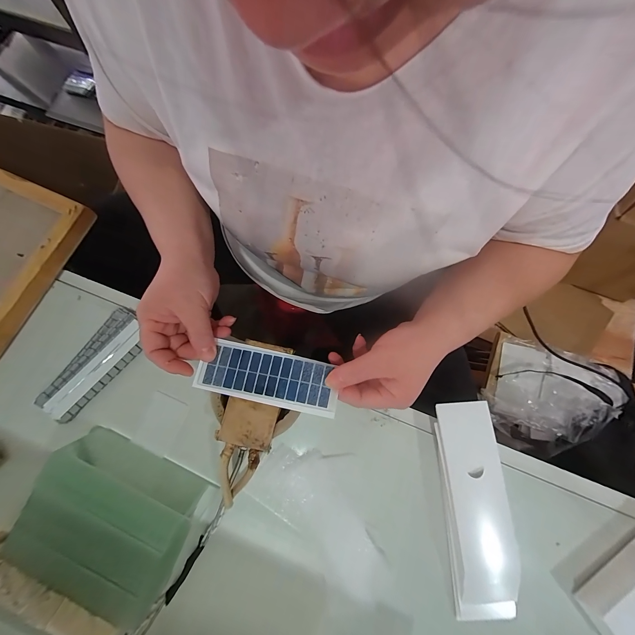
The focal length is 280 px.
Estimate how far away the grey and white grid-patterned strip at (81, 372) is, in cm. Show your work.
Endpoints: (136, 319), (50, 416)
True size ≈ 14.6 cm
Size in pixels = sqrt((136 - 50)^2 + (416 - 319)^2) = 130 px
Distance = focal length * true size / size in pixels = 280 * 14.6 / 130 = 31.4 cm
